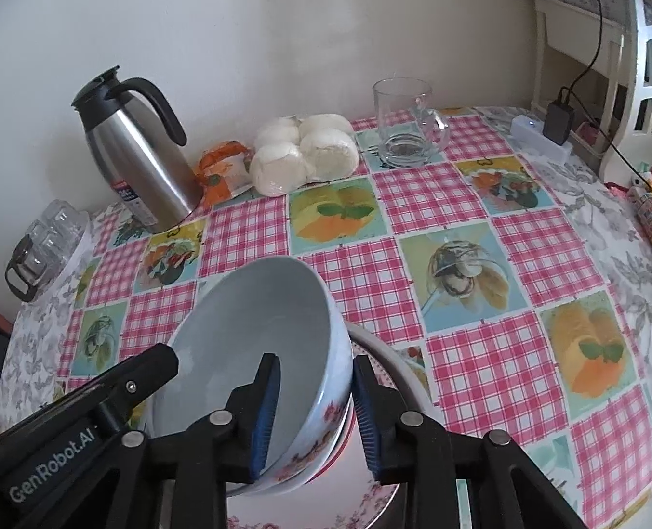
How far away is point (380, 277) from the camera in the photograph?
303mm

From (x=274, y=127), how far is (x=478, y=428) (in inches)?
17.51

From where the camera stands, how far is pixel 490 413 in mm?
201

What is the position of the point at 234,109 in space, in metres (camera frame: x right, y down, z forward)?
(-0.170, -0.302, 0.494)

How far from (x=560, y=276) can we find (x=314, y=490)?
1.055ft

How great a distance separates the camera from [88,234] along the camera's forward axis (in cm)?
50.9

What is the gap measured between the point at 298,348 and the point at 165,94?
55.3cm

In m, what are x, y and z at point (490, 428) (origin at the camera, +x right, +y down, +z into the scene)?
(0.141, 0.134, 0.193)

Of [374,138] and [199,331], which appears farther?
[374,138]

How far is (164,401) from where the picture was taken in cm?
12.5

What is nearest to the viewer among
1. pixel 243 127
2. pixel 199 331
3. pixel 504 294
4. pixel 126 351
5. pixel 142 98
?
pixel 199 331

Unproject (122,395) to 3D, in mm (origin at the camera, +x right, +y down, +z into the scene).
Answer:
(-74, 47, 81)

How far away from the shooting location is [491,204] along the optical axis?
1.075 feet

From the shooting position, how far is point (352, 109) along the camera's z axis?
1.736ft

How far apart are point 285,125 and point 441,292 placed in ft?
1.032

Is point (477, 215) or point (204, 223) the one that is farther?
point (204, 223)

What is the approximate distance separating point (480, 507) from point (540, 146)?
1.741 feet

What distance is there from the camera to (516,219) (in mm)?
309

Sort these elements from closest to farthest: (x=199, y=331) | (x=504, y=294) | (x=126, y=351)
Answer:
(x=199, y=331)
(x=504, y=294)
(x=126, y=351)

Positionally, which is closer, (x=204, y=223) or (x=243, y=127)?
(x=204, y=223)

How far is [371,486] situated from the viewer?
156 mm

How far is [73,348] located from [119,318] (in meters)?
0.121

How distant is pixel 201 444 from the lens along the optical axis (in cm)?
6.0
